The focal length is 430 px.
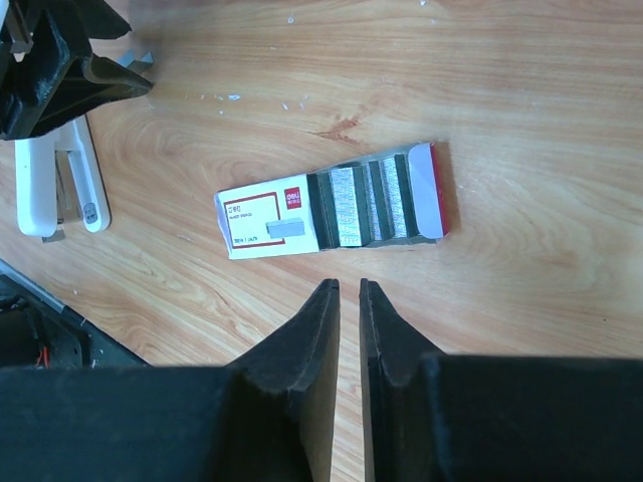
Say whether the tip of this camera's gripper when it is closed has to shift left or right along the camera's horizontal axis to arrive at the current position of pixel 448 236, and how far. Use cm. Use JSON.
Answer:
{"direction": "right", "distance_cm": 5.0}

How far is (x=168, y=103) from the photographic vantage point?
0.277 metres

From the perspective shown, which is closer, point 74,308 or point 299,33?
point 299,33

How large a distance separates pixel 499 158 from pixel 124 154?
0.265 m

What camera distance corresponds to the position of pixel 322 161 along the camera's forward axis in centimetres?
21.1

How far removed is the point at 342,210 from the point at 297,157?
0.139ft

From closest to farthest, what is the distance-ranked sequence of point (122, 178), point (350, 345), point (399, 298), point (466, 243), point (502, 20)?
point (502, 20), point (466, 243), point (399, 298), point (350, 345), point (122, 178)

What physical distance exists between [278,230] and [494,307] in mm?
109

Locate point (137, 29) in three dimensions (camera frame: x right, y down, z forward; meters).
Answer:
(-0.118, -0.136, 0.283)

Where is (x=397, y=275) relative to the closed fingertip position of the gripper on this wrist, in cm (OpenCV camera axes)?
(3.2, -0.1, 4.8)

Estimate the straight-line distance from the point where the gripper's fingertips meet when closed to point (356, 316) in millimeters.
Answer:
71

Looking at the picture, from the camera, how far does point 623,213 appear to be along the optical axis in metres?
0.138

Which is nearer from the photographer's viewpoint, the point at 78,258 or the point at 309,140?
the point at 309,140

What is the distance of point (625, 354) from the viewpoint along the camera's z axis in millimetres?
145

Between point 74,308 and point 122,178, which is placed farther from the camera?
point 74,308

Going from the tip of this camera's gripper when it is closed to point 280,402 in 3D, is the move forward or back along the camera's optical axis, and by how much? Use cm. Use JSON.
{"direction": "back", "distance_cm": 10.5}

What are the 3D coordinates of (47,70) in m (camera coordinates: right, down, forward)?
(-0.117, -0.073, 0.190)

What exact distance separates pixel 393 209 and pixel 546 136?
0.065 meters

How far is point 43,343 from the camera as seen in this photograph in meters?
0.441

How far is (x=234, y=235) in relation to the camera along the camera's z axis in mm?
243

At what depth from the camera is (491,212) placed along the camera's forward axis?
0.543ft

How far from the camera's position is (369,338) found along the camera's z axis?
0.302ft

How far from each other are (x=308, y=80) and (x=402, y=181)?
0.072m

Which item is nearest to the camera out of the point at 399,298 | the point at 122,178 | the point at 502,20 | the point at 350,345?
the point at 502,20

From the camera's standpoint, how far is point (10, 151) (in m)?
0.444

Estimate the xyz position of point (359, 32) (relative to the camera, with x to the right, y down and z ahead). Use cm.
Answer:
(1.7, -9.1, 18.6)

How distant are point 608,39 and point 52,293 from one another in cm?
49.1
